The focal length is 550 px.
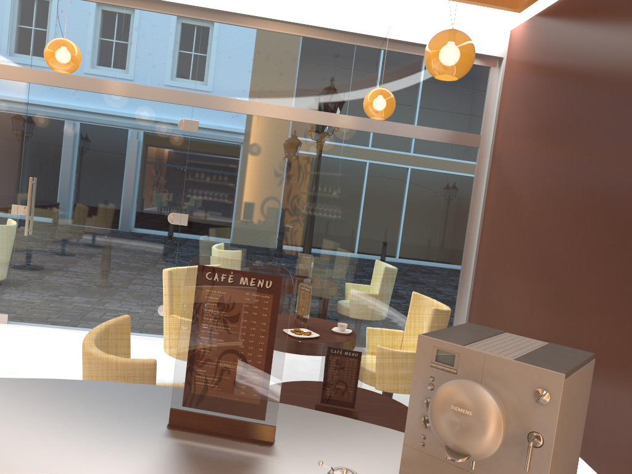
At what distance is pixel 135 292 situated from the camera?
5.85m

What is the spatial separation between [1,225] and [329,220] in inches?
134

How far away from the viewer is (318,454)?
4.10 ft

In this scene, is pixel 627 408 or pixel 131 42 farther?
pixel 131 42

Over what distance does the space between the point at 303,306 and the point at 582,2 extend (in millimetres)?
3486

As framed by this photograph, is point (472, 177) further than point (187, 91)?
Yes

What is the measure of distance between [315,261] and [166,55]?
268 centimetres

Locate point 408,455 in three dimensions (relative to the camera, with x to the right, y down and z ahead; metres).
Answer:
(0.18, 0.43, 1.07)

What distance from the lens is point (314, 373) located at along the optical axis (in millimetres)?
5355

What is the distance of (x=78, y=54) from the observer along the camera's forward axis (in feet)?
15.3

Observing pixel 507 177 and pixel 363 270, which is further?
pixel 363 270

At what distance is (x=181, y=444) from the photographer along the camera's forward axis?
3.98ft

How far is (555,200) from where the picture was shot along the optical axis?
470cm

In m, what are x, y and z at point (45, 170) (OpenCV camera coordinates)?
(-2.79, -0.68, 5.65)

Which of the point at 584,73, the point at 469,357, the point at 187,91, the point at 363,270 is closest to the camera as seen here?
the point at 469,357

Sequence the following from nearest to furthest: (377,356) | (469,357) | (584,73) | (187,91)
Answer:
(469,357) < (377,356) < (584,73) < (187,91)

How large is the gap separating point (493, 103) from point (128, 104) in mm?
3965

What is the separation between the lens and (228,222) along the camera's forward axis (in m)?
5.91

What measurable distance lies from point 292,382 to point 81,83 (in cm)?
420

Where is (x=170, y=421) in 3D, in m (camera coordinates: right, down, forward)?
(-0.35, 0.44, 1.30)

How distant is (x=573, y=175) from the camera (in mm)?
4475

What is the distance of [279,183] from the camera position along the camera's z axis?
5939 mm

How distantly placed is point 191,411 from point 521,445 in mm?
744
